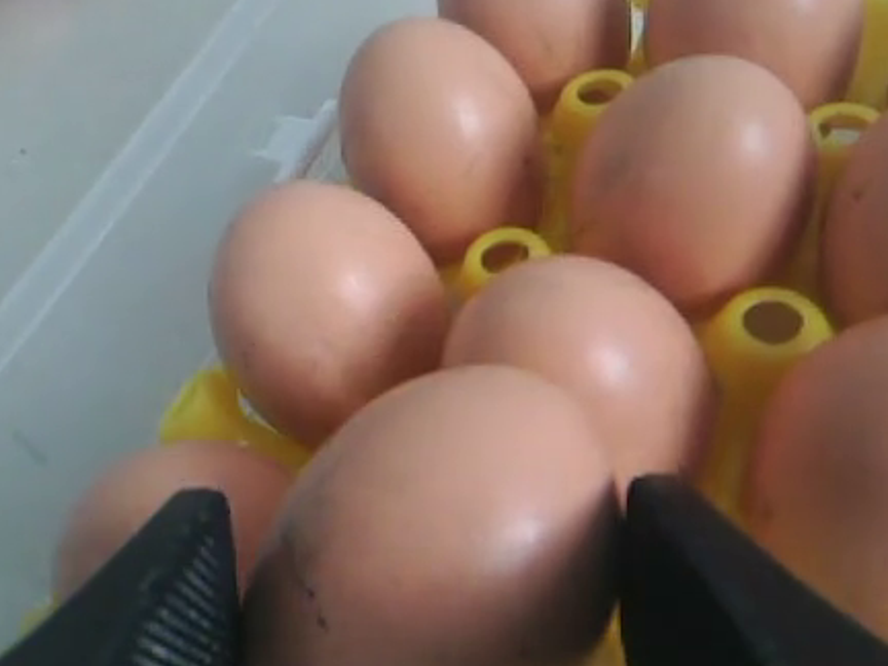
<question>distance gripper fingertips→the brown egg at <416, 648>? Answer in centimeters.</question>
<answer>approx 1.9 centimeters</answer>
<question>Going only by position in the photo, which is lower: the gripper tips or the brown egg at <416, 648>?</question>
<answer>the brown egg at <416, 648></answer>
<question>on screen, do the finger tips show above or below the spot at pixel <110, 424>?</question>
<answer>below</answer>
